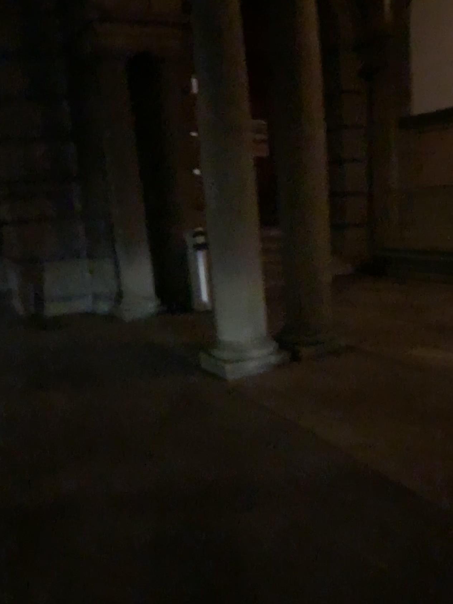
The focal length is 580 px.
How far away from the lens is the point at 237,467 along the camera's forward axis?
9.94 ft

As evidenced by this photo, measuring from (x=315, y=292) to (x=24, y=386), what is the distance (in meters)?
2.52

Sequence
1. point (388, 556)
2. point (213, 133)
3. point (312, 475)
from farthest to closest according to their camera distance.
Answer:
point (213, 133) → point (312, 475) → point (388, 556)

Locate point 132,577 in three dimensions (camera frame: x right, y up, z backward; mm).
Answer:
(-368, -1080, -2248)

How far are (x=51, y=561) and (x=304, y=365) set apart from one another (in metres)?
2.65

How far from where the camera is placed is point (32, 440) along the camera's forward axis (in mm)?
3625

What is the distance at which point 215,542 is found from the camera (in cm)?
241

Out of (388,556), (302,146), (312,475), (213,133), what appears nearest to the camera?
(388,556)

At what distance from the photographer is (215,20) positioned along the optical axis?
421 centimetres

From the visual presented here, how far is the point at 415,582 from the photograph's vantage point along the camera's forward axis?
2.04m

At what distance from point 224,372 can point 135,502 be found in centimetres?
185

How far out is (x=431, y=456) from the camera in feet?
9.56

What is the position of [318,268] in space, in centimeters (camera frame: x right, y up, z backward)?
(78, 29, -487)

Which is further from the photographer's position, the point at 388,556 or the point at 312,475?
the point at 312,475

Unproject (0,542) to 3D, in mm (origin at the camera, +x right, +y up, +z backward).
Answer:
(-1009, -1075, -2566)

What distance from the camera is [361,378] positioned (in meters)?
4.16

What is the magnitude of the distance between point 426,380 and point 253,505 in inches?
73.3

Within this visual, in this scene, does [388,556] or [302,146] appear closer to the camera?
[388,556]

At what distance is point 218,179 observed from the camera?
4.44 metres

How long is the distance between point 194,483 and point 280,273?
2.48 meters

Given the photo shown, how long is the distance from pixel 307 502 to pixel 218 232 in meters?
2.46

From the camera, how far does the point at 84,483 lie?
301cm
